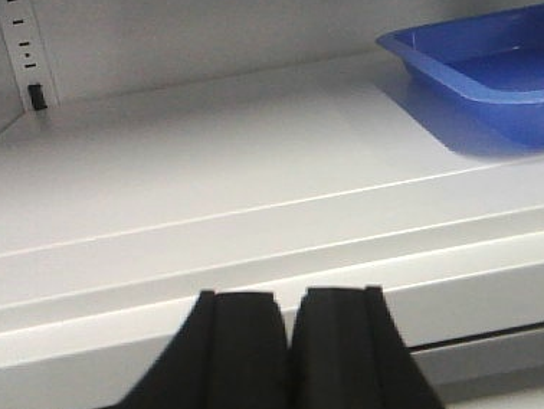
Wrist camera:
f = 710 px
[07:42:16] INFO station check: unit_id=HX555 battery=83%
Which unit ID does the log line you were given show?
HX555
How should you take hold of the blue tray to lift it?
Grasp its rim and keep it level
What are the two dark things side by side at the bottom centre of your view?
My gripper's fingers
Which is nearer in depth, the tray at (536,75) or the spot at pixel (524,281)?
The spot at pixel (524,281), by the look of it.
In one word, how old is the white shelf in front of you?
Unknown
